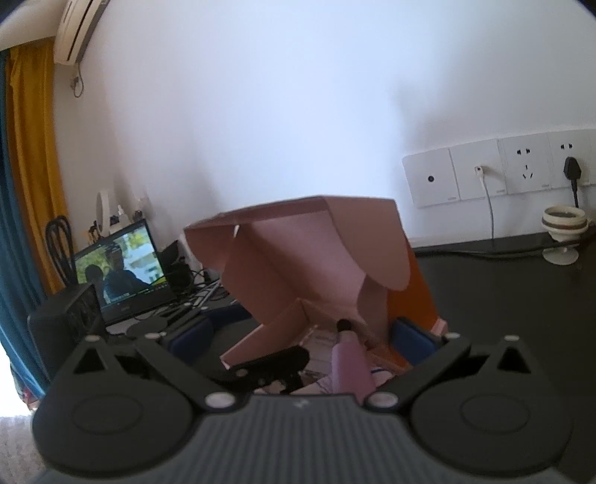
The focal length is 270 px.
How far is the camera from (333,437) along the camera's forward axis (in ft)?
0.143

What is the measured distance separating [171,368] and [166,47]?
2.996 feet

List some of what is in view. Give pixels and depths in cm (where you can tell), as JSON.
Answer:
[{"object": "box", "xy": [309, 261]}, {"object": "small stand", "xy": [563, 227]}, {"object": "tube", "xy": [350, 361]}, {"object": "laptop", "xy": [123, 268], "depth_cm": 67.1}]

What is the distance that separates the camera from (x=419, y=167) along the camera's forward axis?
41.8 cm

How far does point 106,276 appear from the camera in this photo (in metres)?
0.667

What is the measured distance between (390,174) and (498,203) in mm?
198

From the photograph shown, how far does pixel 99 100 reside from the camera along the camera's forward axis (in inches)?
36.80

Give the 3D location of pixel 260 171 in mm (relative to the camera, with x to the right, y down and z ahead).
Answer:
(-91, -187, 609)

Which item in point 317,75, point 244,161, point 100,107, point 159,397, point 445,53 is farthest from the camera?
point 100,107

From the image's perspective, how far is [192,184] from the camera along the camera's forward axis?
2.503 ft

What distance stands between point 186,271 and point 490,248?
2.471ft

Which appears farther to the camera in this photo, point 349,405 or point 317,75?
point 317,75

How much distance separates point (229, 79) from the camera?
1.765 ft

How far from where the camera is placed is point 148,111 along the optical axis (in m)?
0.751

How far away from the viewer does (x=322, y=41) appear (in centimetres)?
39.7

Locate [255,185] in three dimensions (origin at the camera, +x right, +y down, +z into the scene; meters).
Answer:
(-0.105, -0.159, 0.634)

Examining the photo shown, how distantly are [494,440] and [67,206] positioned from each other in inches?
69.84

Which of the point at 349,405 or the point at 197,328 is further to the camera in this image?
the point at 197,328
